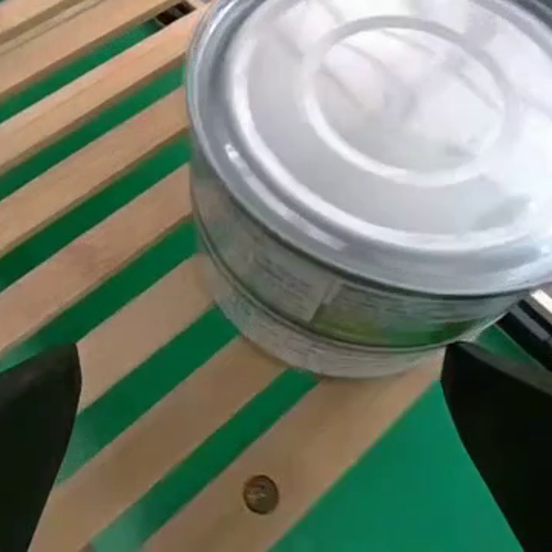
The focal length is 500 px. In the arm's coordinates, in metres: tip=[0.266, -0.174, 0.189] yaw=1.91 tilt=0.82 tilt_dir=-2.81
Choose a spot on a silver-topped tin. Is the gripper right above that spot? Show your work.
Silver-topped tin: pixel (411, 169)
Going straight down, the gripper lands at: (254, 396)
Gap right in the picture: about 0.025 m
Gap up in the picture: about 0.026 m
Picture right, in the arm's axes = (cos(yaw), sin(yaw)) = (cos(1.91), sin(1.91)) = (-0.333, 0.943)
Picture up, in the arm's axes = (-sin(yaw), cos(yaw)) = (-0.943, -0.333)
Move = gap right * picture right + gap up * picture up = 0.025 * (-0.333, 0.943) + 0.026 * (-0.943, -0.333) = (-0.033, 0.015) m
New position = tip + move = (0.266, -0.174) + (-0.033, 0.015) = (0.233, -0.159) m
Distance to move = sqrt((-0.033)^2 + 0.015^2) = 0.036 m
Lined up (within 0.02 m)? 0.036 >= 0.02, so no
